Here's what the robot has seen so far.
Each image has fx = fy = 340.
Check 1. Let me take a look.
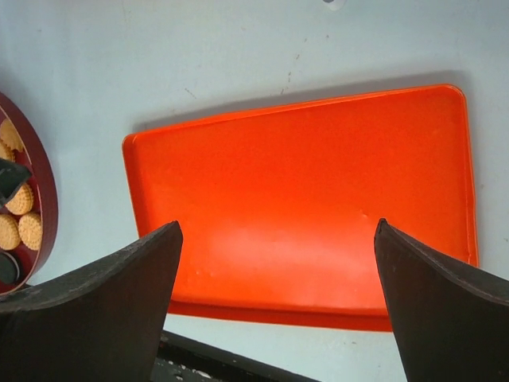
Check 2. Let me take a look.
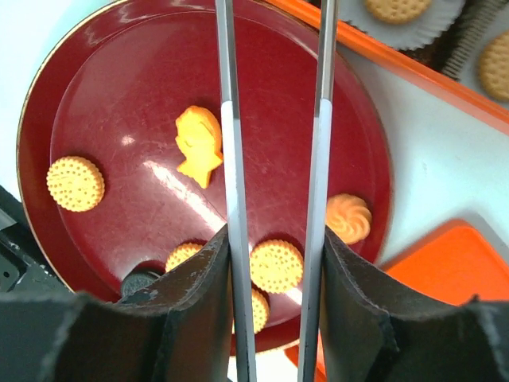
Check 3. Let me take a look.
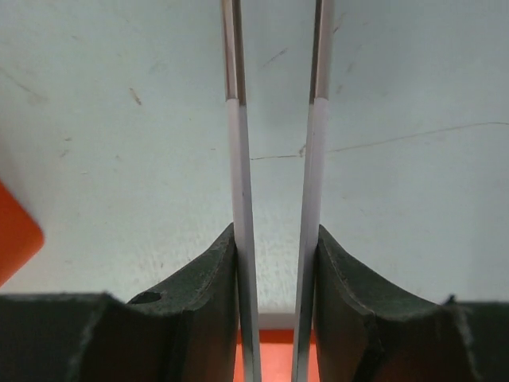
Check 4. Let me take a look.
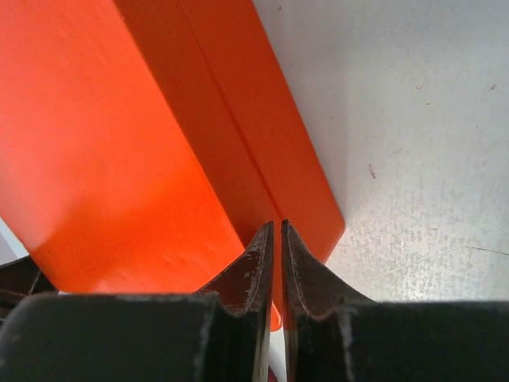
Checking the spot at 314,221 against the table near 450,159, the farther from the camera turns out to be the spot at 314,221.
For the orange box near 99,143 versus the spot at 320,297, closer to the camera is the spot at 320,297.
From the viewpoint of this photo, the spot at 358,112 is 16.9 cm away.
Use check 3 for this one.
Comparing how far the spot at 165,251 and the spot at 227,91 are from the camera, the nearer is the spot at 227,91.
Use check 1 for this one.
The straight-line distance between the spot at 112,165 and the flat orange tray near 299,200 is 22.3 cm.
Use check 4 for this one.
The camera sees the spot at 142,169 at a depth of 16.0 cm.
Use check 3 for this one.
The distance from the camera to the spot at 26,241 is 20.1 cm.
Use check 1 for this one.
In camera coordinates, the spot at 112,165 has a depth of 39.9 cm.
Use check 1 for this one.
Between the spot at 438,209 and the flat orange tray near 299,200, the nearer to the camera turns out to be the spot at 438,209.
